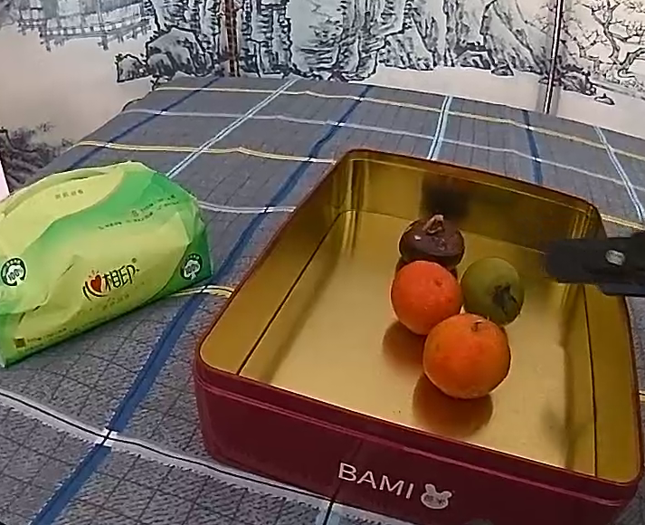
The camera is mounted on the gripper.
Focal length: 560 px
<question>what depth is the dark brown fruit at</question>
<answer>33.8 cm</answer>
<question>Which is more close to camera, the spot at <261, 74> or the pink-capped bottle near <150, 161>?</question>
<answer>I can't answer that: there isn't a pink-capped bottle in the photo.</answer>
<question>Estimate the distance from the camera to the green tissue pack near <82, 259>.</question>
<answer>26.6 cm</answer>
